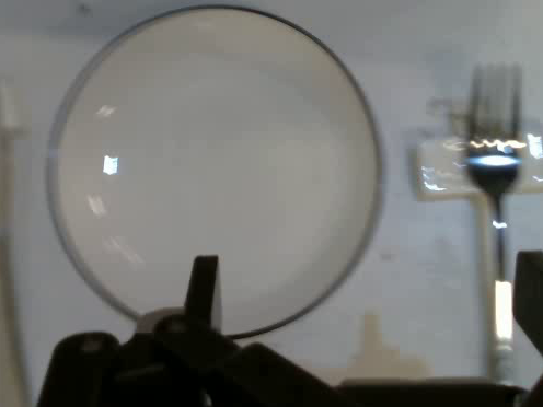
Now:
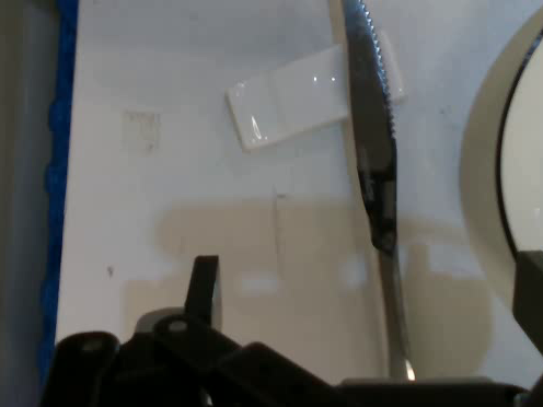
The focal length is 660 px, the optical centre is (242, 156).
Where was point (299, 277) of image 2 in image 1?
out of view
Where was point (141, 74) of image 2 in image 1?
out of view
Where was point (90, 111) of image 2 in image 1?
out of view
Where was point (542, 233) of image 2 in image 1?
[94, 218]
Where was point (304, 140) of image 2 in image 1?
out of view
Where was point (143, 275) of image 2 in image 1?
out of view
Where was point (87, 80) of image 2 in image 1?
out of view
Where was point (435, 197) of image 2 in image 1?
[40, 199]
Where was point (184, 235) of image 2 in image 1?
out of view
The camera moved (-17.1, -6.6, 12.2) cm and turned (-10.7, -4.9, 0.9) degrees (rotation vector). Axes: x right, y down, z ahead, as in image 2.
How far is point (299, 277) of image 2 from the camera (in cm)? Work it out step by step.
Match in image 1: out of view, so can't triangulate
Depth ≈ 30.2 cm
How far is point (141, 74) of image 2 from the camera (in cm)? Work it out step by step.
Match in image 1: out of view, so can't triangulate
Depth ≈ 32.0 cm
